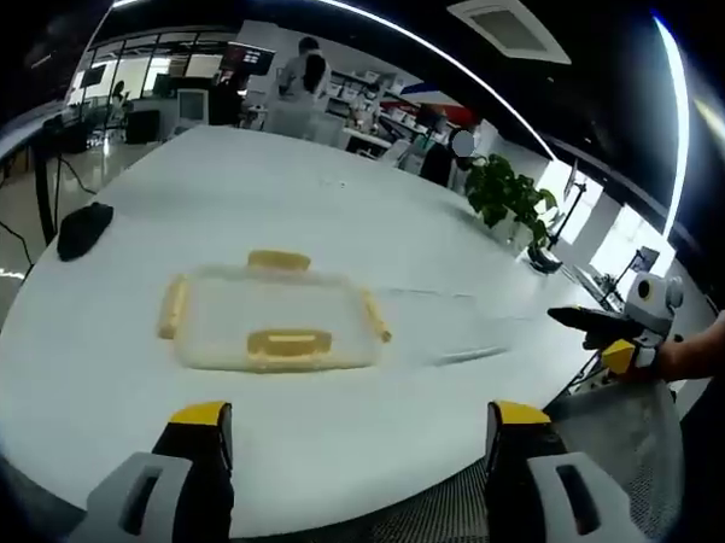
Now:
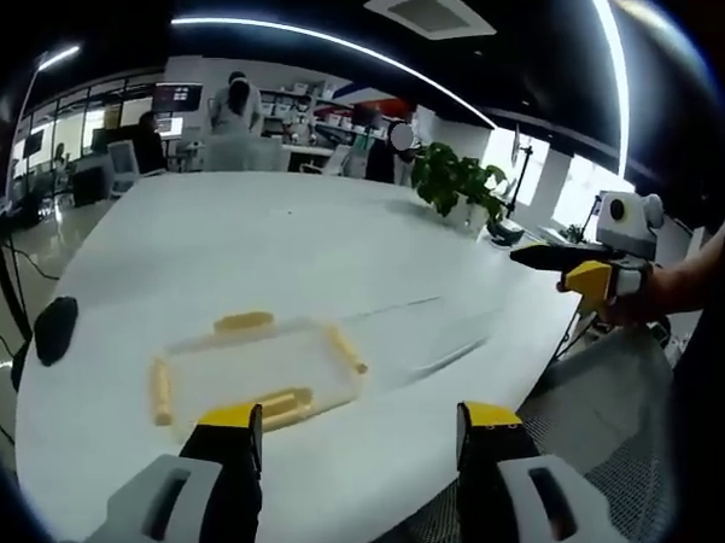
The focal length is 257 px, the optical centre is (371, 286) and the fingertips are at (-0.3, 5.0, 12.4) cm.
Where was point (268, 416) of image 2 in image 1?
[281, 357]
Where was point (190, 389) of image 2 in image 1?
[207, 308]
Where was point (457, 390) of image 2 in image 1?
[476, 388]
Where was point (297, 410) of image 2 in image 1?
[312, 357]
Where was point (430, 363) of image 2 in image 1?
[451, 353]
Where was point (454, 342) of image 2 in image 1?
[478, 341]
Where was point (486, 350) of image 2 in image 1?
[507, 359]
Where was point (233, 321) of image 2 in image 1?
[268, 257]
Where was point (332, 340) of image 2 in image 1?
[363, 303]
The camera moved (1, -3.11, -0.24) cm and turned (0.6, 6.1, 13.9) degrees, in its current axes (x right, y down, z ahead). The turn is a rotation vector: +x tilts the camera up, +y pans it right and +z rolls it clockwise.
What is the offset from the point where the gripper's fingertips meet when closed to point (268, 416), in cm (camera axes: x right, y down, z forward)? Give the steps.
Match in image 1: (281, 357)
Lens distortion: too large to triangulate
Depth ≈ 16.0 cm
Right of the camera ≈ -7.6 cm
Down from the camera ≈ 9.6 cm
Offset = (right, down, depth) - fingertips = (-7.6, 9.6, 16.0) - (-0.3, 5.0, 12.4) = (-7.3, 4.6, 3.6) cm
Is that point where the fingertips would close? no
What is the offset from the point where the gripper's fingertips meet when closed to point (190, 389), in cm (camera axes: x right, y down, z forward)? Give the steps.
Match in image 1: (207, 308)
Lens distortion: too large to triangulate
Depth ≈ 16.6 cm
Right of the camera ≈ -15.6 cm
Down from the camera ≈ 8.8 cm
Offset = (right, down, depth) - fingertips = (-15.6, 8.8, 16.6) - (-0.3, 5.0, 12.4) = (-15.3, 3.8, 4.2) cm
Is that point where the fingertips would close? no
